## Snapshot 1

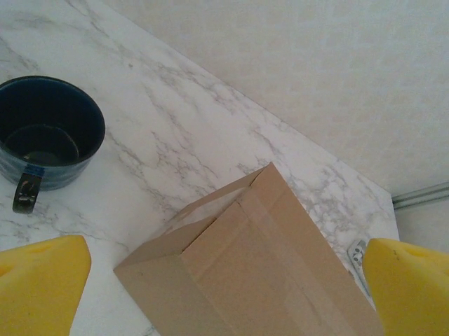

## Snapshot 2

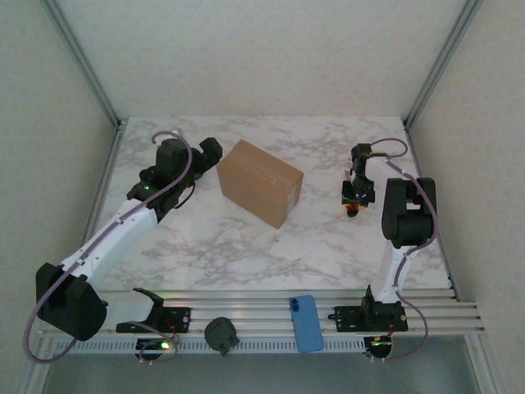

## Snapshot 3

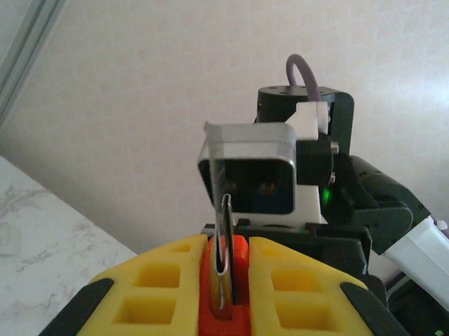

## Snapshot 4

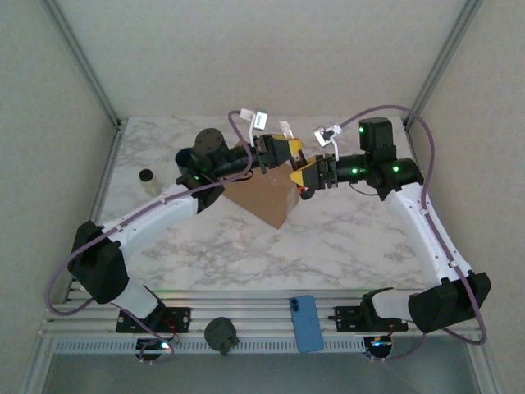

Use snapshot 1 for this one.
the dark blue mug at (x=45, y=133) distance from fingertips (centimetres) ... 29.7
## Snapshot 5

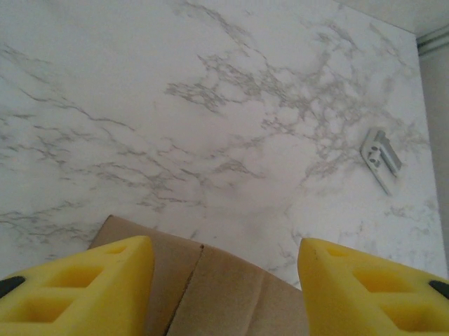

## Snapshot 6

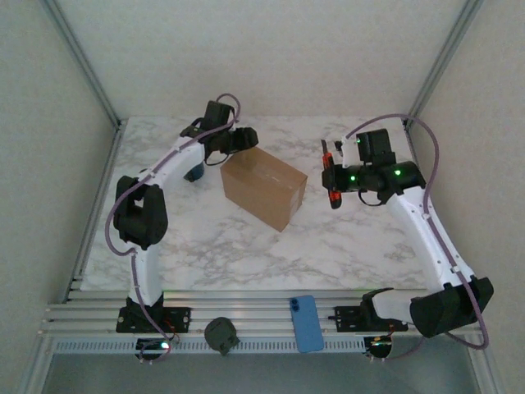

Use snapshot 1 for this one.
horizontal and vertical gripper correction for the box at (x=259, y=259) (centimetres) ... right: 2.6 and down: 9.4
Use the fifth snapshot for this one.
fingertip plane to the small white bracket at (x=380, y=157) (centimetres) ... 30.9
